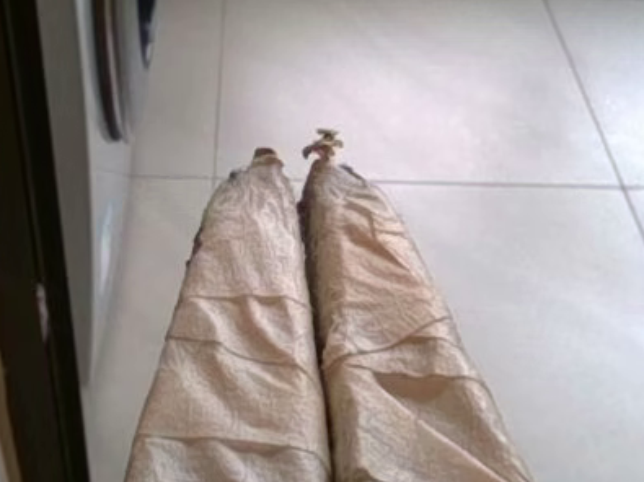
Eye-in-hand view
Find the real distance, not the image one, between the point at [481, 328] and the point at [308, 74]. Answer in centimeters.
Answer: 60.4 centimeters
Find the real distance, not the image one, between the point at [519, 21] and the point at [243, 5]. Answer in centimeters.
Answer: 48.7 centimeters
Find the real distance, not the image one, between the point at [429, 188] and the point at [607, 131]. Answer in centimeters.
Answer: 32.5 centimeters
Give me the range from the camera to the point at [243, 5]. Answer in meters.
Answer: 1.910 meters
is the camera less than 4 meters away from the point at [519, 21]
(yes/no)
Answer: yes
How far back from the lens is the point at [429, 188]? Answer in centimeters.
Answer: 157.0 centimeters
